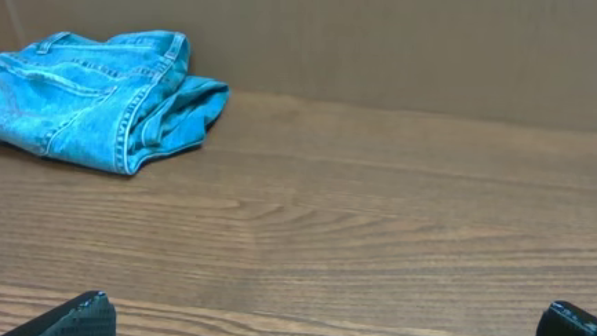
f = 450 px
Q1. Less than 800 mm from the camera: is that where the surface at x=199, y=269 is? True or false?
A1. true

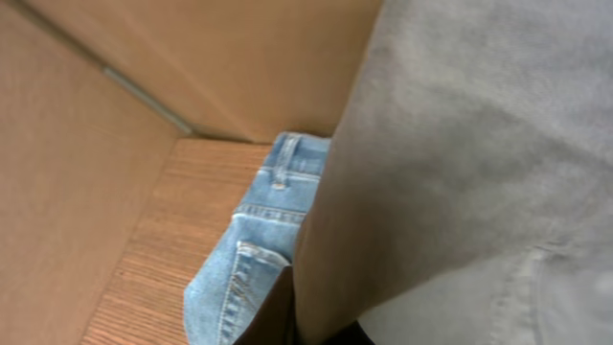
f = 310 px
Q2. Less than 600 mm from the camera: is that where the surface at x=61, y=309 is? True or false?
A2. true

